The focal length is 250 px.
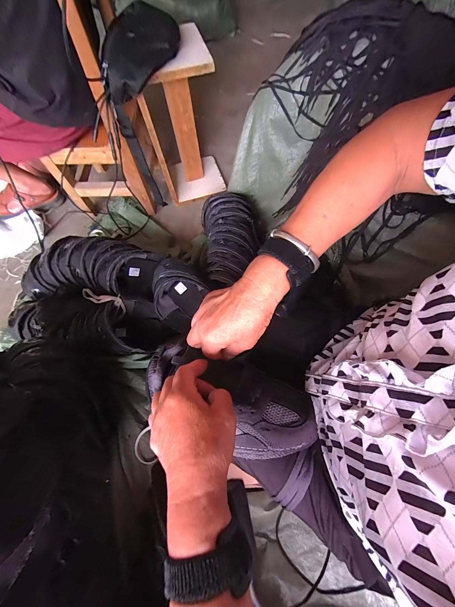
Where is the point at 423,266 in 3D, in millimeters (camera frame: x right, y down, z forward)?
(406, -73, 500)

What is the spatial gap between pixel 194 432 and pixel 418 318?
8.16 inches

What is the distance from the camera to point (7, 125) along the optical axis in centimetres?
66.6

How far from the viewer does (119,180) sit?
2.876ft

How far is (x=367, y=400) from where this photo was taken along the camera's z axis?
7.77 inches

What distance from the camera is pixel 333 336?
0.364 meters

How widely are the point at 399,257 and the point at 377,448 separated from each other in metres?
0.506

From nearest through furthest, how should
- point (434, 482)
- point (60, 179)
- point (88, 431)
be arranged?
point (434, 482) → point (88, 431) → point (60, 179)

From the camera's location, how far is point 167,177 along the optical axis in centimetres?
90.5

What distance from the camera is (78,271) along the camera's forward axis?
71.0 cm

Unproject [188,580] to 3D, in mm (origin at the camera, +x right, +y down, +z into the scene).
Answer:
(-24, 177, 148)

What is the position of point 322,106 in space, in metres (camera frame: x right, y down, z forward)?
(0.261, -0.526, 0.697)

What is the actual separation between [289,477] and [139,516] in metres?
0.488

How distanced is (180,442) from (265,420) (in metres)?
0.137

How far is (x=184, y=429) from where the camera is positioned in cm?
21.0

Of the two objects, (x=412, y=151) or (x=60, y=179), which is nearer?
(x=412, y=151)

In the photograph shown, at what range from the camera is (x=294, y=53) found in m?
0.698

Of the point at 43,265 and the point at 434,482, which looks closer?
the point at 434,482

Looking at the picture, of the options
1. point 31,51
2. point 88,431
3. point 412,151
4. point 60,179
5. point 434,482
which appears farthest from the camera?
point 60,179

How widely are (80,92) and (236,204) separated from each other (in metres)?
0.453

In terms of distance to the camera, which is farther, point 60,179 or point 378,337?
point 60,179

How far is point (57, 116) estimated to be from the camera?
2.190 feet

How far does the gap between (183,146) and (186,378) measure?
3.051 feet
